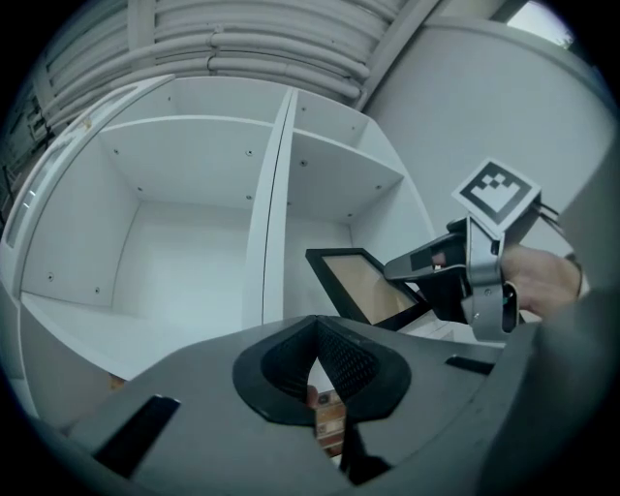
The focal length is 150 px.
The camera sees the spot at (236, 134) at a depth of 0.18 meters.
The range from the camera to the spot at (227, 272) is 0.31 meters.
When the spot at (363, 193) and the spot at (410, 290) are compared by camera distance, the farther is the spot at (363, 193).
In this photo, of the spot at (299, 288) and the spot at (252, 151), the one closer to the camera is the spot at (252, 151).
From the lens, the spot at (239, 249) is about 0.34 meters away.
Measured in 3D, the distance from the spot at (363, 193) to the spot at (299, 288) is 0.28 meters.
